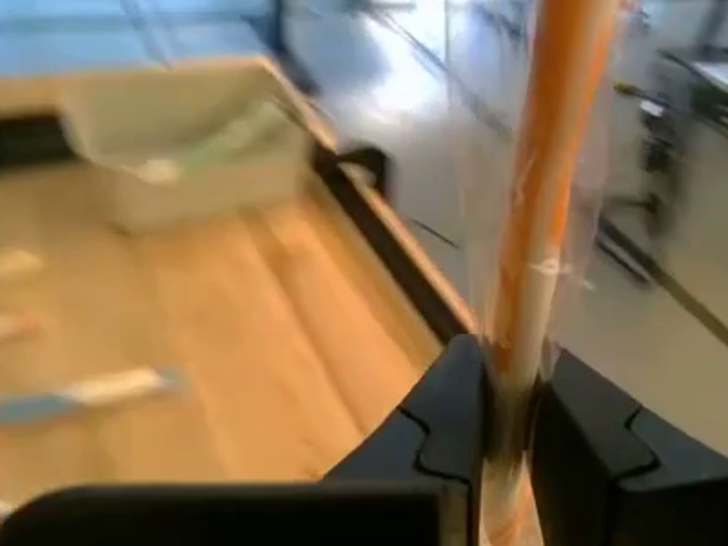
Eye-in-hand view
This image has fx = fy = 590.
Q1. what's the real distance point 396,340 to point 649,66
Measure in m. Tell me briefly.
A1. Around 3.247 metres, point to point.

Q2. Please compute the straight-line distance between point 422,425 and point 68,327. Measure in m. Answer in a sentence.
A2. I get 0.461 metres.

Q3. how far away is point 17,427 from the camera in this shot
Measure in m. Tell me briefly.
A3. Estimated at 0.413 metres.

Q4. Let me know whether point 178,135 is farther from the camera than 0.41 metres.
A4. Yes.

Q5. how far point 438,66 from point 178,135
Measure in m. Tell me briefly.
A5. ~2.405 metres

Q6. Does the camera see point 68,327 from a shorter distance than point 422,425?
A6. No.

